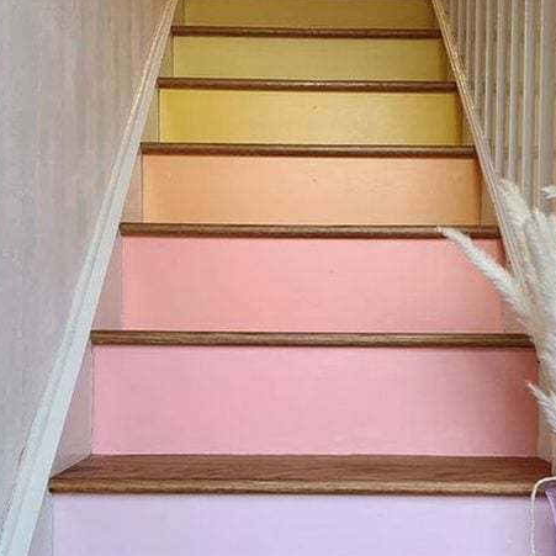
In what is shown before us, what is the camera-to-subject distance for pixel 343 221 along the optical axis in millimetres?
2123

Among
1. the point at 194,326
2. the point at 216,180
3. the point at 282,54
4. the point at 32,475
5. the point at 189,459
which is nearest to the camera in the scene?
the point at 32,475

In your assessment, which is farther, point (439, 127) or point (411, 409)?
point (439, 127)

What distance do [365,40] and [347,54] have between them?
2.7 inches

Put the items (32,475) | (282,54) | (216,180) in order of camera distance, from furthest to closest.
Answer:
(282,54) → (216,180) → (32,475)

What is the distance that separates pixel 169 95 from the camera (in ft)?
7.75

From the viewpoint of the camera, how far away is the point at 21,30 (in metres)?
1.24

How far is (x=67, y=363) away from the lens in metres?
1.39

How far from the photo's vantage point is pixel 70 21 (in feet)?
4.89

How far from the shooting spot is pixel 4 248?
1.16 meters

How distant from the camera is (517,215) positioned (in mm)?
1119

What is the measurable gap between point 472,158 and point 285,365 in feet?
2.79

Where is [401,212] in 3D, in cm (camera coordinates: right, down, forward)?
(29, -15, 212)

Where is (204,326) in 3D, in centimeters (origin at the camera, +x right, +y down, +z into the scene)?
(-15, 10, 179)

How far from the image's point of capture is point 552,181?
4.68 ft

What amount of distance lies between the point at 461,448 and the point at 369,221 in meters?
0.76

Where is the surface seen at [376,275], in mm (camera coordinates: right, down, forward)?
(201, -5, 1820)

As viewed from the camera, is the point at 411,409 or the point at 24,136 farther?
the point at 411,409

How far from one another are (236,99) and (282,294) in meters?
0.75

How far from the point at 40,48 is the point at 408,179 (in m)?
1.04

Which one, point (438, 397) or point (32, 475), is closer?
point (32, 475)

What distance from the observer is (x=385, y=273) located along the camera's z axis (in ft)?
5.97

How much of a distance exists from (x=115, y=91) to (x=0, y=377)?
88cm
